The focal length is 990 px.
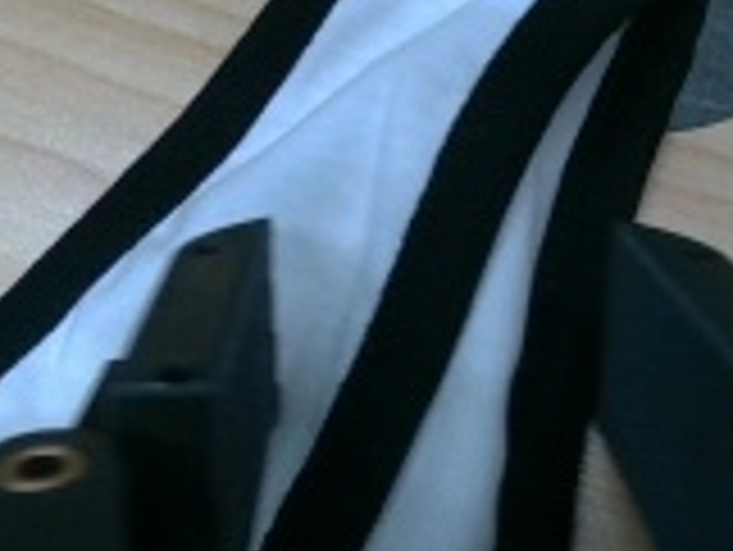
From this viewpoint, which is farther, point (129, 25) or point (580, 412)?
point (129, 25)

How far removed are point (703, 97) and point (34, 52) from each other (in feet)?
0.308

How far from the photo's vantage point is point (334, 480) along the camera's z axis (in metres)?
0.092

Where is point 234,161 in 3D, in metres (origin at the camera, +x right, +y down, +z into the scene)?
(-0.016, -0.013, 0.115)

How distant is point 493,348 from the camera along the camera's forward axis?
0.097 meters

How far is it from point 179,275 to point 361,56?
0.041 meters

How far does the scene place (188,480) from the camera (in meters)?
0.071

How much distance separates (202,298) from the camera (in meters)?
0.083

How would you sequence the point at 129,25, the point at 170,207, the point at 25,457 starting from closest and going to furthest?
1. the point at 25,457
2. the point at 170,207
3. the point at 129,25

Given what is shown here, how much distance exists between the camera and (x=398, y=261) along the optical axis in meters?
0.099

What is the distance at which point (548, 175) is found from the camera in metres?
0.103

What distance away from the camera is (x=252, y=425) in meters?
0.083

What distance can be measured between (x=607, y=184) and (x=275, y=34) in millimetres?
52

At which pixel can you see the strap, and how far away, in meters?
(412, 257), 0.098 meters

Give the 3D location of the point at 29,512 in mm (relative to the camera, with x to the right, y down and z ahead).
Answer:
(-21, 15, 62)

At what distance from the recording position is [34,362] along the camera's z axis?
10.3 centimetres

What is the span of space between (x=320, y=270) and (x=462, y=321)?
0.016 metres

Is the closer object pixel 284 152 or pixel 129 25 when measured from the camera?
pixel 284 152
